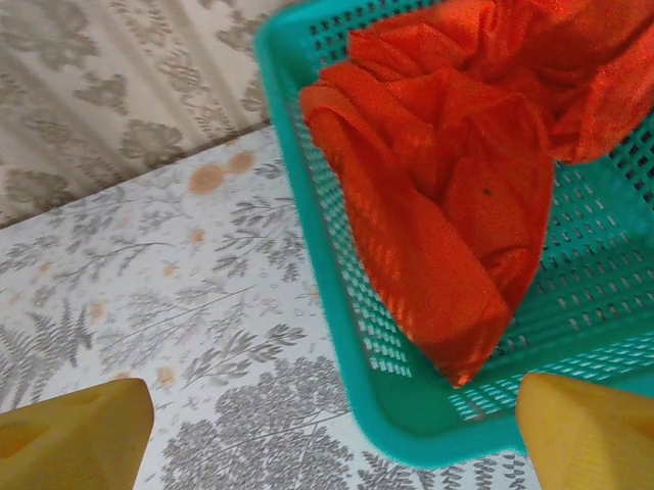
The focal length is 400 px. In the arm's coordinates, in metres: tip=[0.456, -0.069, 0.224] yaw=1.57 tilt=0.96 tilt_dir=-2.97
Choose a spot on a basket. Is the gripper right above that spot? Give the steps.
Basket: at (409, 423)
Where the gripper would land: (386, 428)
Gap right in the image ~ 0.010 m
Gap up in the image ~ 0.002 m
Image right, in the arm's axes = (cos(yaw), sin(yaw)) = (cos(1.57), sin(1.57)) = (0.001, 1.000)
Image up, in the arm's axes = (-sin(yaw), cos(yaw)) = (-1.000, 0.001)
Move = gap right * image right + gap up * image up = 0.010 * (0.001, 1.000) + 0.002 * (-1.000, 0.001) = (-0.002, 0.010) m
New position = tip + move = (0.456, -0.069) + (-0.002, 0.010) = (0.454, -0.059) m
Distance to move = sqrt((-0.002)**2 + 0.010**2) = 0.010 m
Lined up (within 0.02 m)? 0.010 < 0.02, so yes
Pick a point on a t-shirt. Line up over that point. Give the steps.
T-shirt: at (450, 174)
Where the gripper would land: (386, 428)
Gap right in the image ~ 0.059 m
Gap up in the image ~ 0.195 m
Image right, in the arm's axes = (cos(yaw), sin(yaw)) = (cos(1.57), sin(1.57)) = (0.001, 1.000)
Image up, in the arm's axes = (-sin(yaw), cos(yaw)) = (-1.000, 0.001)
Move = gap right * image right + gap up * image up = 0.059 * (0.001, 1.000) + 0.195 * (-1.000, 0.001) = (-0.195, 0.059) m
New position = tip + move = (0.456, -0.069) + (-0.195, 0.059) = (0.261, -0.010) m
Distance to move = sqrt((-0.195)**2 + 0.059**2) = 0.204 m
Lined up to begin with (within 0.02 m)? 0.204 >= 0.02, so no
